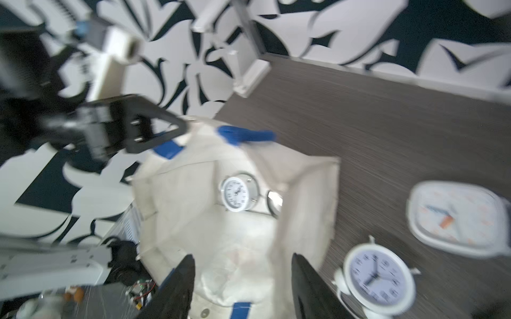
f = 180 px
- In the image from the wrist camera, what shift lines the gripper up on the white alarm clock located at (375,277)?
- right: 7.6 inches, down: 7.3 inches
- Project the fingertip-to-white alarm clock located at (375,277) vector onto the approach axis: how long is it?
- 4.3 inches
